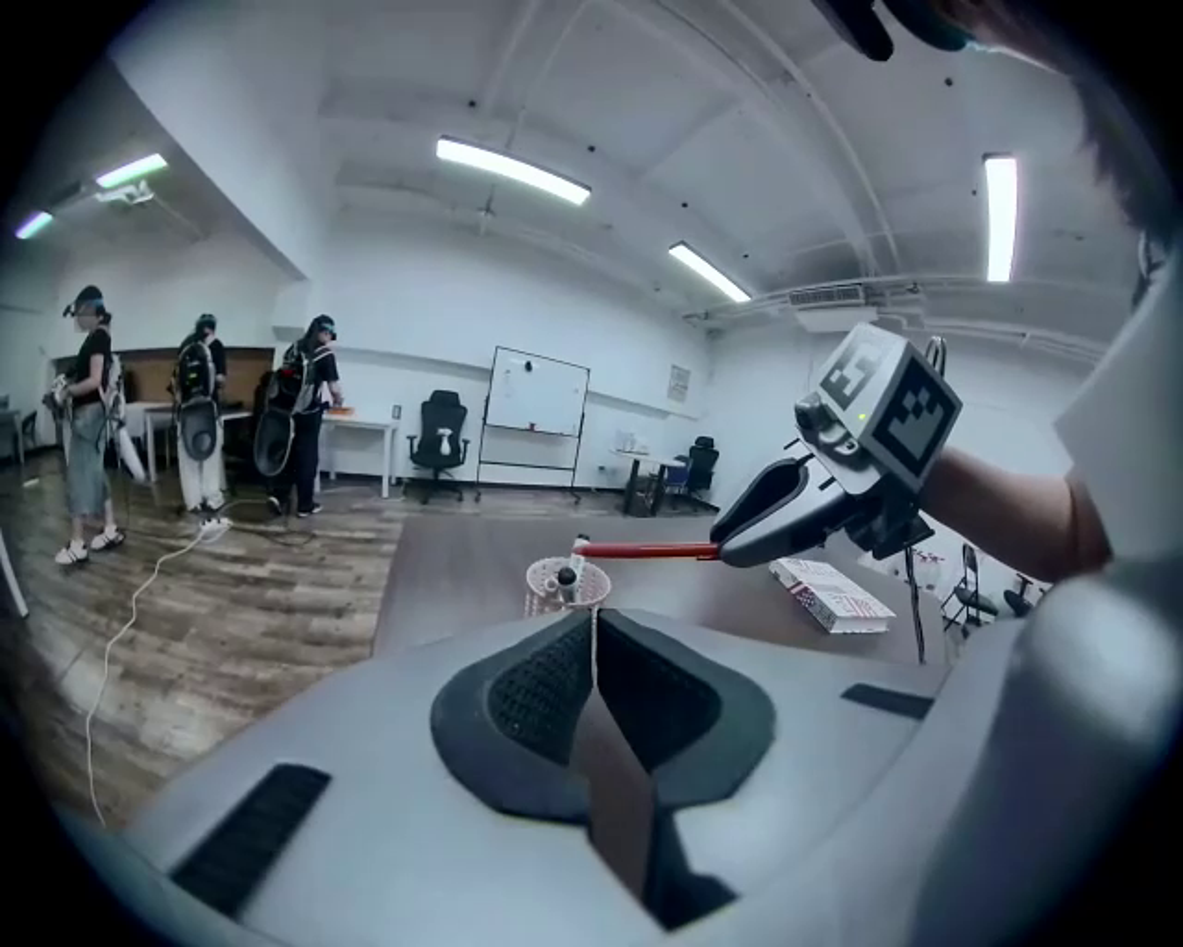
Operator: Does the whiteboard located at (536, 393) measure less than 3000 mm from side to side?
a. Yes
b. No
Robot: a
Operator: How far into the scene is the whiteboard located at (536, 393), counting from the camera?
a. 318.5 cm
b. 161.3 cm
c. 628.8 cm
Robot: a
